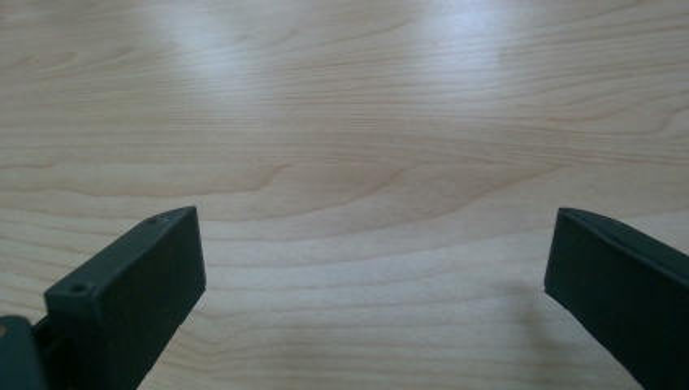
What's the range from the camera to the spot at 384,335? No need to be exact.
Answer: 0.11m
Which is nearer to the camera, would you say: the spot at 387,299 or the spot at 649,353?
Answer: the spot at 649,353
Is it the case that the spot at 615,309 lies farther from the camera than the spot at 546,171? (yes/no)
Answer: no
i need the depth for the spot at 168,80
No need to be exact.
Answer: 0.21m
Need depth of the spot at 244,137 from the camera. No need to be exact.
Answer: 0.17m
